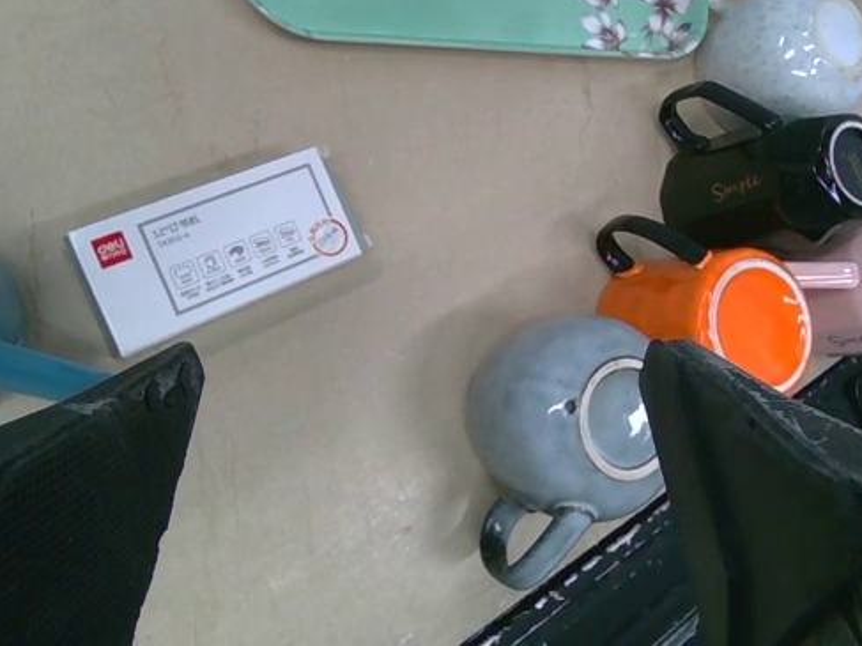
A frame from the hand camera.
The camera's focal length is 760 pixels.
Query: State whether the grey-blue mug @ (574,416) appears to the left or right of the gripper in the photo.
a: left b: right
Result: b: right
Query: Taking the black mug @ (777,170) as the fixed target, in which direction, right or left, must the grey-blue mug @ (574,416) travel within the frame?
a: right b: left
Result: a: right
Query: Consider the grey-blue mug @ (574,416). Is the white box @ (211,248) to its right or its left in the image?
a: right b: left
Result: b: left
Query: Which way must the orange mug @ (707,299) move, left or right in the image, to line up with the gripper?
a: left b: right
Result: a: left
Query: which way does the grey-blue mug @ (574,416) move in the image to get to the black mug @ (777,170), up or down?
a: up b: down
Result: a: up
